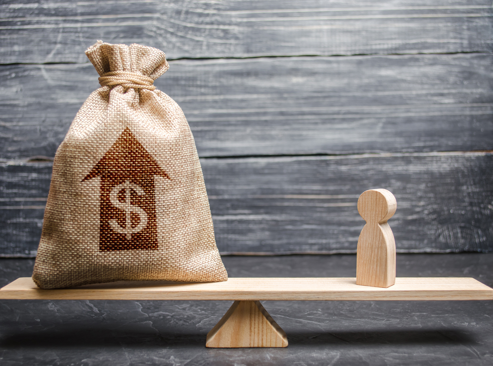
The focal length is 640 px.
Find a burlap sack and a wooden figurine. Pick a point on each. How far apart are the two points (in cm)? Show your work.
Burlap sack: at (127, 185), depth ≈ 32.4 cm
Wooden figurine: at (376, 240), depth ≈ 32.9 cm
Gap in the image plane ≈ 12.9 cm
Depth gap = 32.9 - 32.4 = 0.5 cm
Straight-line distance = sqrt(gap in the image plane^2 + depth gap^2) = sqrt(12.9^2 + 0.5^2) = 12.9 cm
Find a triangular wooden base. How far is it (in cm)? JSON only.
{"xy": [246, 328], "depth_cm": 32.7}
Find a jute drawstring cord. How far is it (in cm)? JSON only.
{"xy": [127, 80], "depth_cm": 34.2}
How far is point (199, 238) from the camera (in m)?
0.341
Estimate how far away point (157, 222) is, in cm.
32.6
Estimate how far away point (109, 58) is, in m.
0.343
